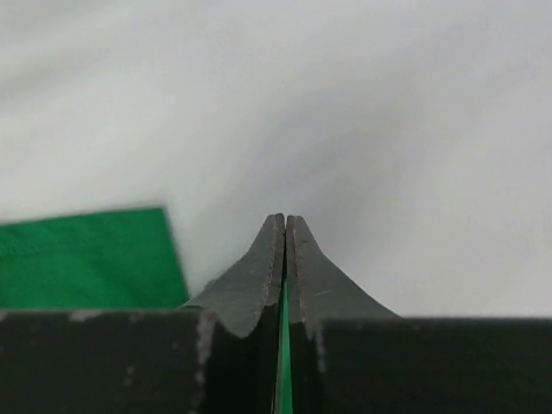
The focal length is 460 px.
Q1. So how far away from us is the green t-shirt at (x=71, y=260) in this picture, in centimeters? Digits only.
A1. 27.9

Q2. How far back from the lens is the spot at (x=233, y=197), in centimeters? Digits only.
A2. 30.2

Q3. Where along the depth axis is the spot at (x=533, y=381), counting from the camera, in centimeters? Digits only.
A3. 3.1

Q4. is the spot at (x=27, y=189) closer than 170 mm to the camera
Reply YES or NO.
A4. NO

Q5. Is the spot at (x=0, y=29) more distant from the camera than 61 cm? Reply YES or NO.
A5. NO

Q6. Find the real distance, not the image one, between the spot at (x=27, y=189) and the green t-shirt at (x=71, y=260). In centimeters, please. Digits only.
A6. 5.2

